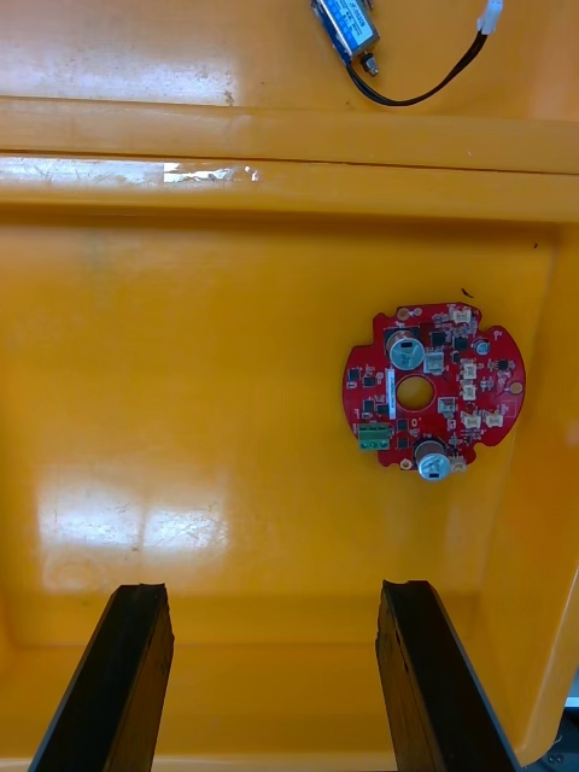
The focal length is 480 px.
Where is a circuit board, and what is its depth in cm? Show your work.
Position in the image: (475, 384)
Edge pixels: (342, 397), (525, 381)
Size in the image = sqrt((525 - 342)**2 + (397 - 381)**2) = 184 px
Actual size ~ 9.1 cm
Depth = focal length * actual size / size in the image = 480 * 9.1 / 184 = 23.7 cm
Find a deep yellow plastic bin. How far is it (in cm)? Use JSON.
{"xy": [189, 253], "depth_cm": 22.5}
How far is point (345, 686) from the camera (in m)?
0.293
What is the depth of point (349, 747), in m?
0.266
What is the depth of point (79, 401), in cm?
24.9
